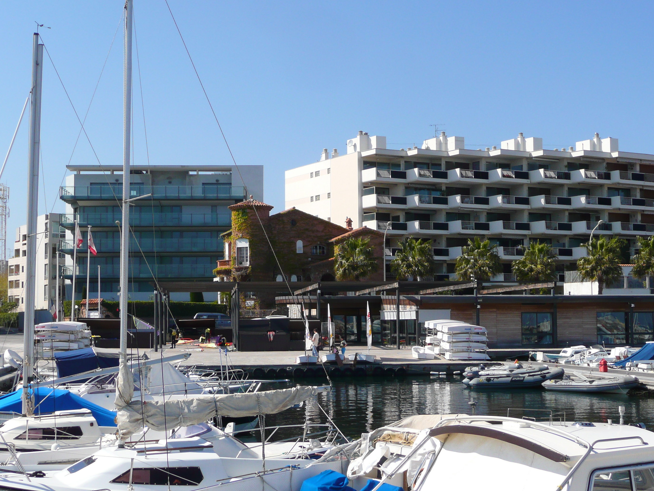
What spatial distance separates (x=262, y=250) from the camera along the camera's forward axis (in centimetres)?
7271

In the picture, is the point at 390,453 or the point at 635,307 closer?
the point at 390,453

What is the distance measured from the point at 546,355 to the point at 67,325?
3058 cm

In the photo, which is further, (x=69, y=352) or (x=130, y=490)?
(x=69, y=352)

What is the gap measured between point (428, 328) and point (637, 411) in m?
21.0

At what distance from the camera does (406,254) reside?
225ft

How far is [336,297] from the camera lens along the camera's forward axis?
178 ft

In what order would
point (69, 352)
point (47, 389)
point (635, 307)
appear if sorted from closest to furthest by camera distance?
point (47, 389) → point (69, 352) → point (635, 307)

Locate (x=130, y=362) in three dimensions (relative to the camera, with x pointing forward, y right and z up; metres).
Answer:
(23.26, -6.74, -4.00)

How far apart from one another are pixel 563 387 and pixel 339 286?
2489cm

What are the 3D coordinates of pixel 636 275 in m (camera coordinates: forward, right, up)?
(64.43, 29.42, -2.85)

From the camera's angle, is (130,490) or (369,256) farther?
(369,256)

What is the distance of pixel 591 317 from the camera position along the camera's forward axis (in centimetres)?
5373

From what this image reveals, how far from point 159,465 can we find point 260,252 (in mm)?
59980

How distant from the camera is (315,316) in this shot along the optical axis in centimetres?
5923

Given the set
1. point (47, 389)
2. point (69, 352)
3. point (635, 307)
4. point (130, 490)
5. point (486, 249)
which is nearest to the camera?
point (130, 490)

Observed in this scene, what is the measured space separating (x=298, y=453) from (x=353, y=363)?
2735cm

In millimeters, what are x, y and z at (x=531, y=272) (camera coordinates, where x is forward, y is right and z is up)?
(67325, 20344, -2712)

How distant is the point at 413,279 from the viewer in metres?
69.9

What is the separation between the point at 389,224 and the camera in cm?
7667

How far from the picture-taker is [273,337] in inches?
1951

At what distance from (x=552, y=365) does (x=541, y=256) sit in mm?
29069

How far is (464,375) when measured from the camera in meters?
39.1
